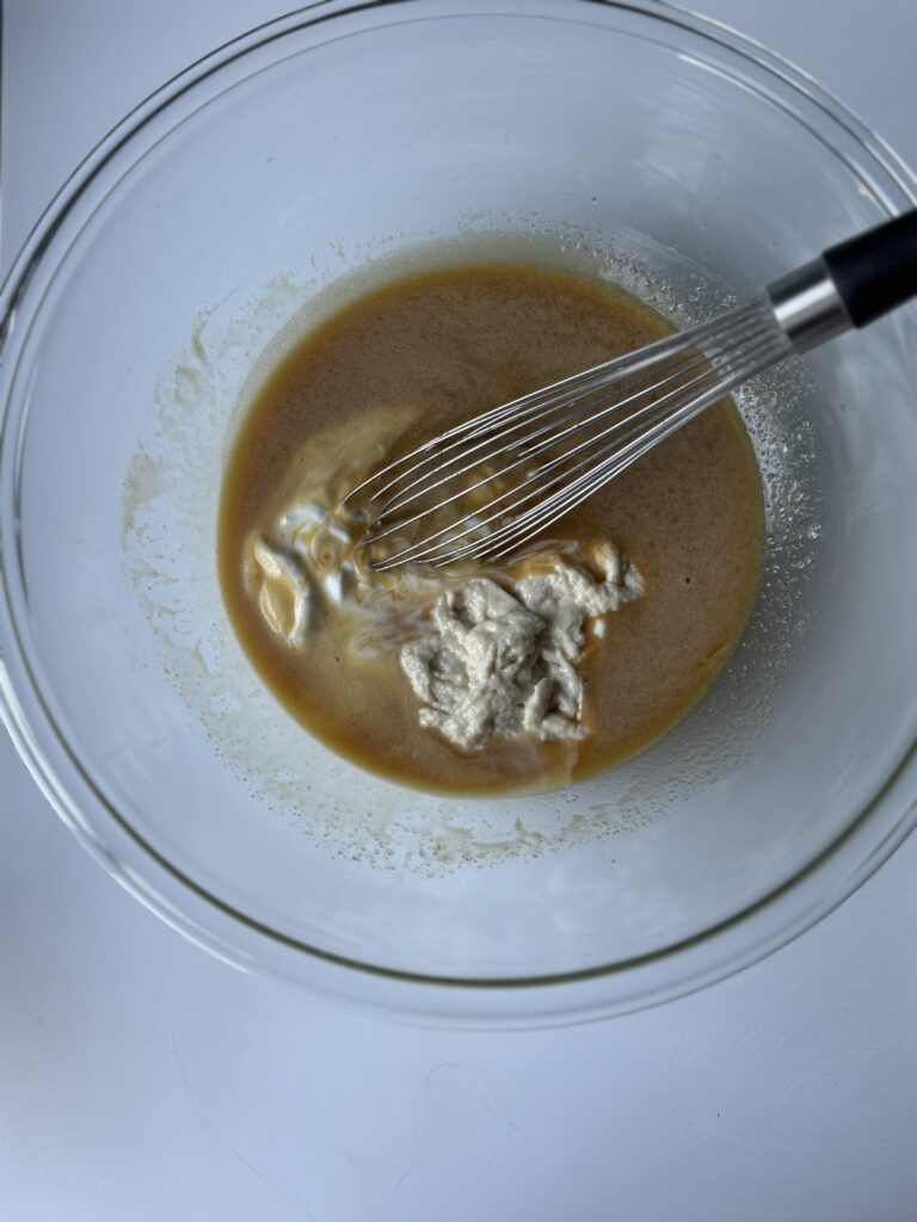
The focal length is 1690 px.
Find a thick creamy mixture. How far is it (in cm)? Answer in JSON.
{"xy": [475, 627], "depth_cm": 47.6}
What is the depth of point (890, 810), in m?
0.453
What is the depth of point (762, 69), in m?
0.462
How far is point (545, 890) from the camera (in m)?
0.481
